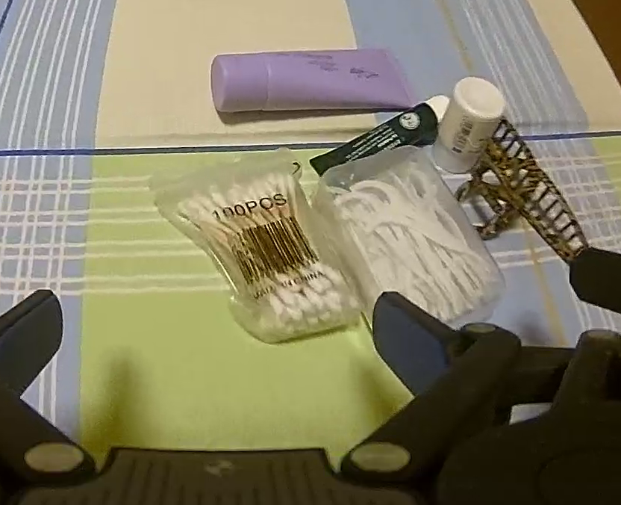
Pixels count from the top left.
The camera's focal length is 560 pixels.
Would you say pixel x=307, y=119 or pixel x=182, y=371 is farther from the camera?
Pixel x=307, y=119
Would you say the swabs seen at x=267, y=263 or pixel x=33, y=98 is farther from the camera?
Pixel x=33, y=98
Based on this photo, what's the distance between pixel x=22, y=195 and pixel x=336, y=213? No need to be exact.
15 cm
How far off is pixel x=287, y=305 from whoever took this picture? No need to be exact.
22 cm
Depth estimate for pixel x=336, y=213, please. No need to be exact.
24 cm
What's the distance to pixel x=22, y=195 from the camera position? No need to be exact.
24 cm
